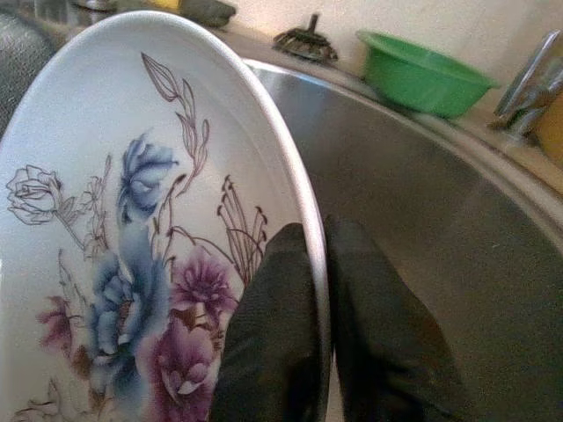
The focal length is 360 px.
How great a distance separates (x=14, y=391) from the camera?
0.496ft

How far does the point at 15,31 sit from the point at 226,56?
0.640ft

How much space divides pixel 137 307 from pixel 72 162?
7.7 cm

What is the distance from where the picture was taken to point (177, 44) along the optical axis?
4.69 inches

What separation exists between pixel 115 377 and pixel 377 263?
11.9 centimetres

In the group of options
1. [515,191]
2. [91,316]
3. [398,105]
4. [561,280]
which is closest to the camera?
[91,316]

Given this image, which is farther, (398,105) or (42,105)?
(398,105)

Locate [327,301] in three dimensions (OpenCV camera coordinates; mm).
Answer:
(10, 19, 74)

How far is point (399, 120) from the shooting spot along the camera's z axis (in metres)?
0.340

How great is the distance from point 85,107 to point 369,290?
14.8cm

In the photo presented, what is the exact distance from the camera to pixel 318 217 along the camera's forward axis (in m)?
0.082

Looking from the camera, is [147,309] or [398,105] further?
[398,105]

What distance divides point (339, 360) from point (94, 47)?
0.142 m

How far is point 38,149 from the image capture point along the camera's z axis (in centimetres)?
16.4

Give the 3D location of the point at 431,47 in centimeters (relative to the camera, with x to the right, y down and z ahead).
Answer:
(17.8, -19.1, 41.9)

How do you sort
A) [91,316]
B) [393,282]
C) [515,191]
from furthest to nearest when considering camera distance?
[515,191] → [91,316] → [393,282]

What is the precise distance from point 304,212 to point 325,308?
0.070 feet

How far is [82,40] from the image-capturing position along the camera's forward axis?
0.445ft

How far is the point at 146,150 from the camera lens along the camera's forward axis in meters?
0.144

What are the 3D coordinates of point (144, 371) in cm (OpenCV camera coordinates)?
(-4.9, 5.9, 12.8)

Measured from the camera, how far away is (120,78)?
14.3 cm

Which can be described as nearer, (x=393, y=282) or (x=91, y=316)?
(x=393, y=282)

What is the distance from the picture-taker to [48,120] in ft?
0.523
